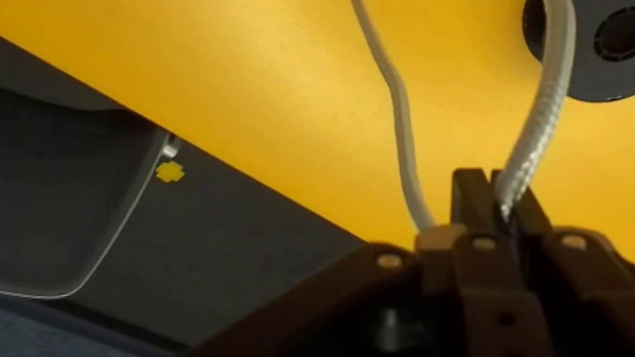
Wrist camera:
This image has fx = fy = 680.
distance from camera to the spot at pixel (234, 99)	86 cm
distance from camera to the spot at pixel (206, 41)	80 cm
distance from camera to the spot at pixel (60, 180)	86 cm
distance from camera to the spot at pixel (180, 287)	254 cm
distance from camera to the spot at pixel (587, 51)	75 cm
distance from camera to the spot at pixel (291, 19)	79 cm
